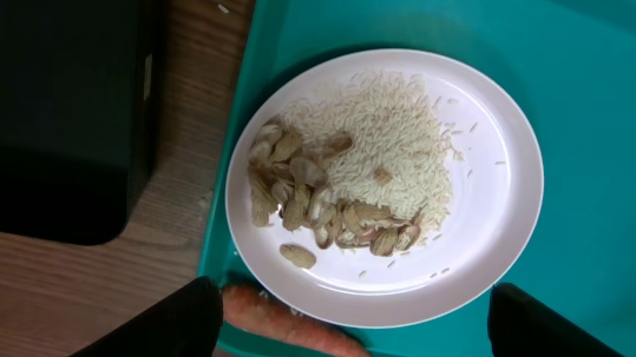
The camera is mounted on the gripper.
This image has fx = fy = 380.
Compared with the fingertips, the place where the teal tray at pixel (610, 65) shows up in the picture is higher.
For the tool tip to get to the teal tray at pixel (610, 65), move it 147 mm right, 26 mm up and 152 mm forward.
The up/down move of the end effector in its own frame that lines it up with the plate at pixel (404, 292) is 130 mm down.
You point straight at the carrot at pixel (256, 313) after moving 67 mm left and 133 mm down.
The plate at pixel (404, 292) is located 189 mm from the end effector's fingertips.
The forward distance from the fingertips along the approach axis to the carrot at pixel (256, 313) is 115 mm.
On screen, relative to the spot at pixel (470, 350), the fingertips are higher.
